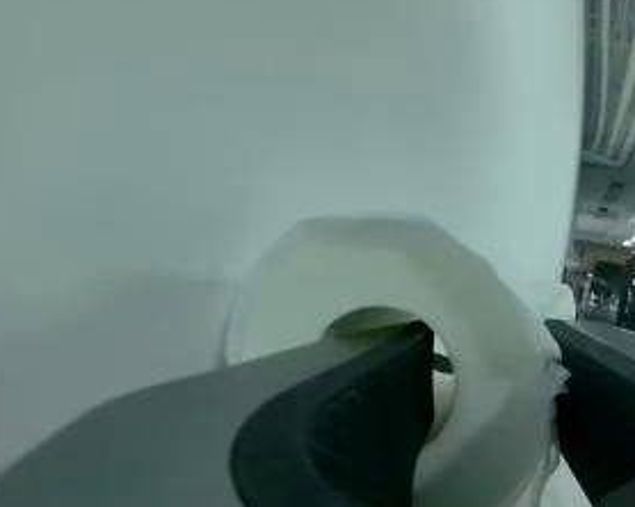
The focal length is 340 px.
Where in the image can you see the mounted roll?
(487, 350)

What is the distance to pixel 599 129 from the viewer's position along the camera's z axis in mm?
2457

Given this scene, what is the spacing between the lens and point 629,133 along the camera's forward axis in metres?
2.278

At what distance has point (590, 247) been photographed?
5.202 m

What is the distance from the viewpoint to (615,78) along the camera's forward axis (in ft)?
5.308
